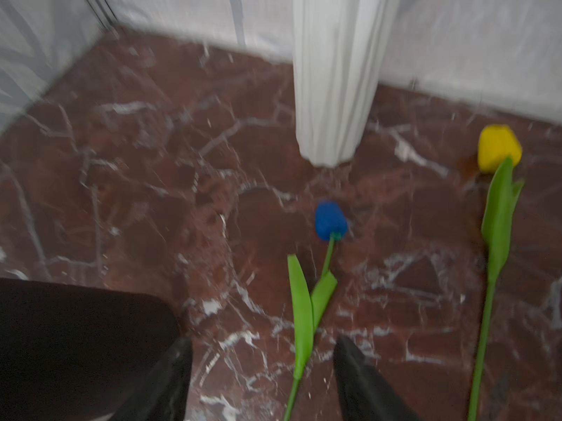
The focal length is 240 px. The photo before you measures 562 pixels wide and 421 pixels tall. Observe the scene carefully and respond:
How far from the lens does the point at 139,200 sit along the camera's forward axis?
322mm

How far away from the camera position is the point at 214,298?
0.858 ft

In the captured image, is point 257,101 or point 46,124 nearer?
point 257,101

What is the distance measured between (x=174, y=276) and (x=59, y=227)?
20.5cm

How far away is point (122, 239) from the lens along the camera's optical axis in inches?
11.82

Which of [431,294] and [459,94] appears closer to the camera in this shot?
[431,294]

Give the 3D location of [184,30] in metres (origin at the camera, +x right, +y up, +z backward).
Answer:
(-0.214, 0.371, -0.506)

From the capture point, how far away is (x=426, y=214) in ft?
0.93

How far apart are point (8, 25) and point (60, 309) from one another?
0.65 meters

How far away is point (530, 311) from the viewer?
0.24 metres

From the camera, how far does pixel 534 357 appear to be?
0.735 ft

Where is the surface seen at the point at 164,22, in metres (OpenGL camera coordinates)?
(-0.263, 0.396, -0.513)

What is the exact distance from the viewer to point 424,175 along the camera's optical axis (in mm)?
301

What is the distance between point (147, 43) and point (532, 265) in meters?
0.69

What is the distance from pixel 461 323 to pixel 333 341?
0.390ft

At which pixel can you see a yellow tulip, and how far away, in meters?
[500,148], 0.274 meters

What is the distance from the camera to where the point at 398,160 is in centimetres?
31.2

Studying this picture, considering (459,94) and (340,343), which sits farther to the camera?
(459,94)
